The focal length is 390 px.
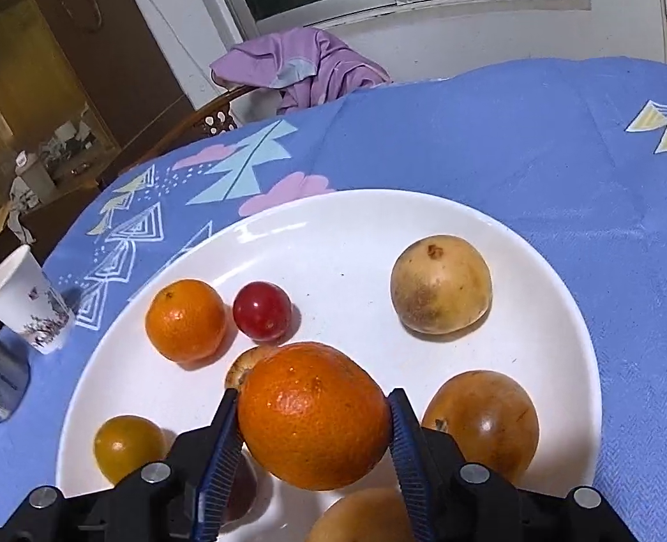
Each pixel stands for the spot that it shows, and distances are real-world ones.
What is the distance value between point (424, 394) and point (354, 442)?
0.071 metres

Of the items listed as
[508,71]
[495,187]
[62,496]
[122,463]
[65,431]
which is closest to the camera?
[62,496]

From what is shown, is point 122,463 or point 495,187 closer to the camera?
point 122,463

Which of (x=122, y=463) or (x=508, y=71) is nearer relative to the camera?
(x=122, y=463)

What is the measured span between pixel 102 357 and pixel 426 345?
0.185 meters

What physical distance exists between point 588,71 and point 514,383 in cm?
40.9

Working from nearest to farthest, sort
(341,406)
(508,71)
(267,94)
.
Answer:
(341,406), (508,71), (267,94)

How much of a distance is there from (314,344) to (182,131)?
1006mm

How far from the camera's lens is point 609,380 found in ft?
0.449

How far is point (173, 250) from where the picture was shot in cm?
32.1

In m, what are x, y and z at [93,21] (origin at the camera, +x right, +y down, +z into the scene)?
(-0.681, -0.748, 0.814)

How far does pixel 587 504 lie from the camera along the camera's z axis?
0.059m

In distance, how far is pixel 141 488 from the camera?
6.4cm

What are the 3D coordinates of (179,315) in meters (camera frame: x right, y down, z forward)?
(-0.080, 0.022, 0.192)

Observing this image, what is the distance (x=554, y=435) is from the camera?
11.0 centimetres

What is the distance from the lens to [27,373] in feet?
0.892

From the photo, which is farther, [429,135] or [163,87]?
[163,87]

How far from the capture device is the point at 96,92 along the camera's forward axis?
0.867 meters

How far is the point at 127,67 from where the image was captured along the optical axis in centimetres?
97.6

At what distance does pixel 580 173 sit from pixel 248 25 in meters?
1.321

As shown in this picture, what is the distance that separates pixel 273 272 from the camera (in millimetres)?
237

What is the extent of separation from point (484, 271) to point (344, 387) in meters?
0.091

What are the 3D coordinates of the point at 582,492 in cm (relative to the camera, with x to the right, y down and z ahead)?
(5.6, 4.7, 6.3)
